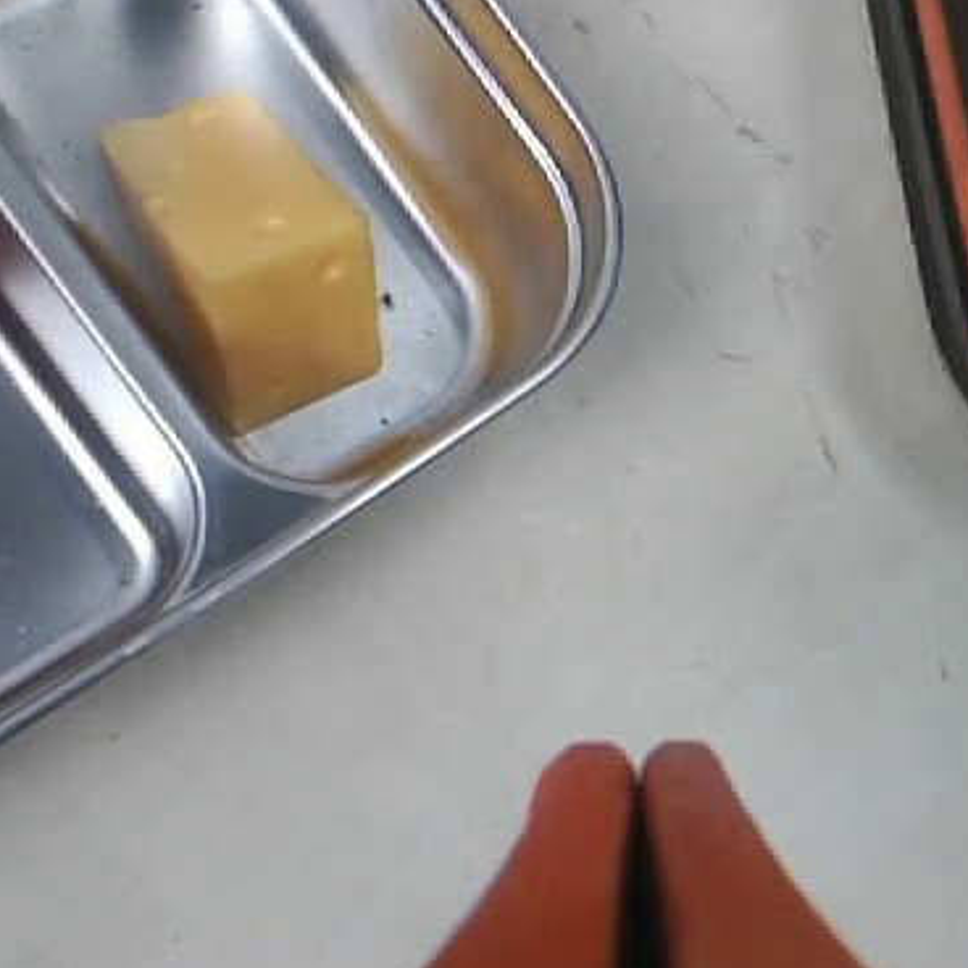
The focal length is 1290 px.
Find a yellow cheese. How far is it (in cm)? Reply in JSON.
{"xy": [266, 245], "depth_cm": 23.6}
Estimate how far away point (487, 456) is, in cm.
28.3
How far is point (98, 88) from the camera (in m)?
0.28
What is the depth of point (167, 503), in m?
0.24
